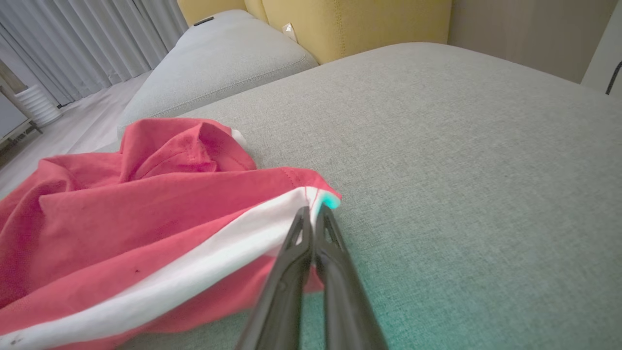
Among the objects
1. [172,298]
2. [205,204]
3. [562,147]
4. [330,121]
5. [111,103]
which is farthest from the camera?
[111,103]

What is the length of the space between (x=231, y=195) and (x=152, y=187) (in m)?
0.041

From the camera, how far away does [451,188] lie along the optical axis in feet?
0.529

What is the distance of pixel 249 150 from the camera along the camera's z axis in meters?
0.234

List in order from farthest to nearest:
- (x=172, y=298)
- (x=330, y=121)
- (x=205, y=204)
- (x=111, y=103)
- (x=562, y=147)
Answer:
(x=111, y=103)
(x=330, y=121)
(x=562, y=147)
(x=205, y=204)
(x=172, y=298)

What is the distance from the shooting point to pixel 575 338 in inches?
4.01

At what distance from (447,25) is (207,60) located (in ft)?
2.098

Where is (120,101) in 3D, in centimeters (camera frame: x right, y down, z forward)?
(-184.5, -89.8, 226.2)

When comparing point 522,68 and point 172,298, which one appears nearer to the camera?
point 172,298

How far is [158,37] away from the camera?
293.2 centimetres

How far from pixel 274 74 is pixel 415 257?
58.3 cm

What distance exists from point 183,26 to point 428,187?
12.724 feet

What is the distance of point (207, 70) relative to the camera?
62.8 centimetres

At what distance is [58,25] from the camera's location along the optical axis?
2.553 metres

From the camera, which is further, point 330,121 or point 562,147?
point 330,121

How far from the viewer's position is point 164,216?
0.424 ft

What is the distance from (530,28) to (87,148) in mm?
2220

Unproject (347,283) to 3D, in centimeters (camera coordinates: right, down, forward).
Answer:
(1.0, 2.5, 6.7)

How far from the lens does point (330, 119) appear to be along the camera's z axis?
245 mm

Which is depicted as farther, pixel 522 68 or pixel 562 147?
pixel 522 68

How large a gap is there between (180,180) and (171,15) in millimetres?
3861

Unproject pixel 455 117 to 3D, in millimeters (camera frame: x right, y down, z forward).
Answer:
(128, -69, 210)

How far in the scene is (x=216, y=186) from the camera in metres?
0.130
